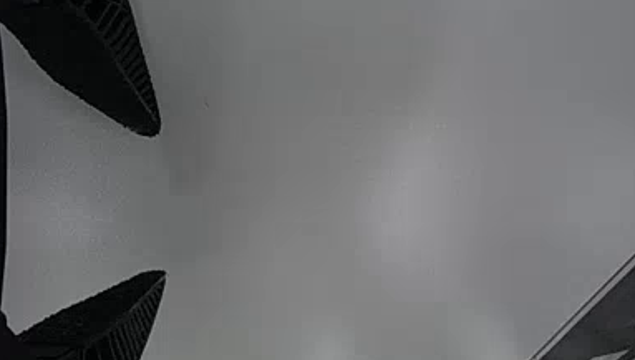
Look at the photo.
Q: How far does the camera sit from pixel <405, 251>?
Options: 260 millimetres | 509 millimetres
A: 260 millimetres
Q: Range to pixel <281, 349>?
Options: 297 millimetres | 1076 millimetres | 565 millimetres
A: 297 millimetres
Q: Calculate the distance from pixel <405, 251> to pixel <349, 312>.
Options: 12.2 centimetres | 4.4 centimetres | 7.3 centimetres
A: 7.3 centimetres
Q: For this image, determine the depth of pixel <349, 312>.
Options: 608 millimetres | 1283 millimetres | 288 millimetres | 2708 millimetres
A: 288 millimetres
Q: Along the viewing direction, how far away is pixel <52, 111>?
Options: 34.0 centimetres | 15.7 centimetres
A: 15.7 centimetres
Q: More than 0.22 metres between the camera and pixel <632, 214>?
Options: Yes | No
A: Yes
